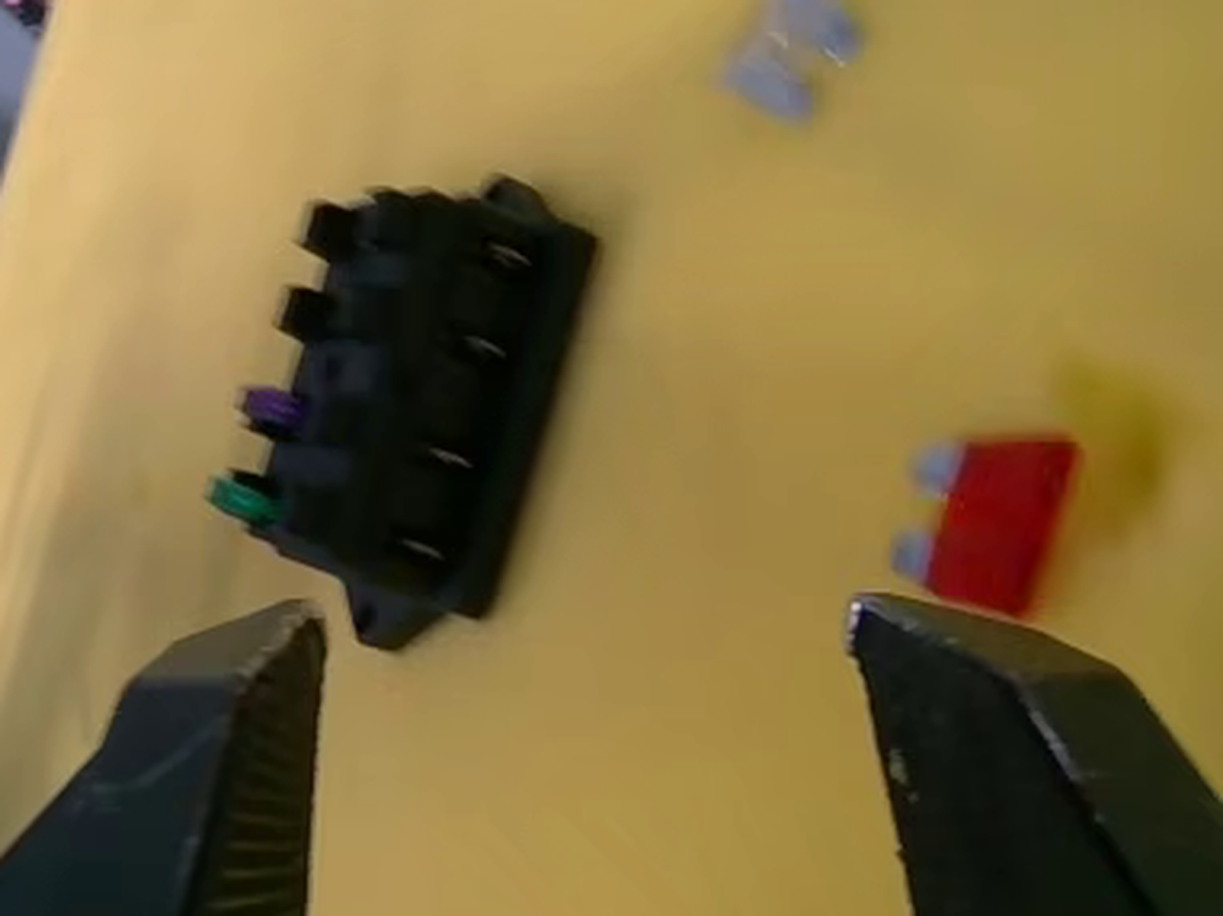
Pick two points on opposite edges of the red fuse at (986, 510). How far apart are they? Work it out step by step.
True span ≈ 1.2 cm
Opposite edges: (941, 495), (1053, 534)
Span in the image = sqrt((1053 - 941)^2 + (534 - 495)^2) = 119 px
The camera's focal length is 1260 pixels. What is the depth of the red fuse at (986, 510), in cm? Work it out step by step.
Distance from the camera = focal length * true span / span in the image = 1260 * 1.2 / 119 = 12.7 cm
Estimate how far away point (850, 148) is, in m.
0.16
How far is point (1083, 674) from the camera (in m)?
0.08
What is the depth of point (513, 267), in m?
0.20
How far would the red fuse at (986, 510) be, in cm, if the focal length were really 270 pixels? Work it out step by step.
Distance from the camera = focal length * true span / span in the image = 270 * 1.2 / 119 = 2.7 cm
